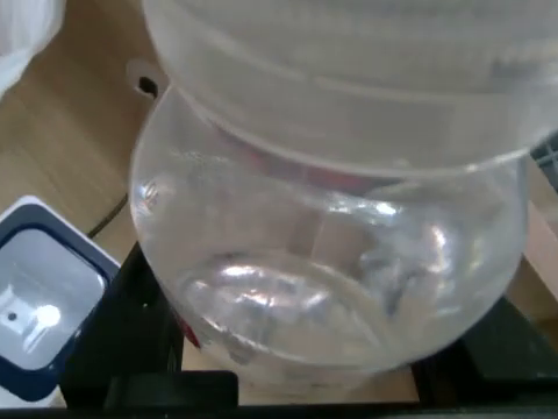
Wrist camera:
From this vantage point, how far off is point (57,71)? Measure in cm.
Roughly 35.6 cm
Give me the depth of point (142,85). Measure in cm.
Roughly 43.5 cm
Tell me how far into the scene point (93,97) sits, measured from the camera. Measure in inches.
Roughly 14.8 in
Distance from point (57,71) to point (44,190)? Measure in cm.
Roughly 13.7 cm
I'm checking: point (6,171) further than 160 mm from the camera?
Yes
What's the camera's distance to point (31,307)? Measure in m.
Roughly 0.202 m
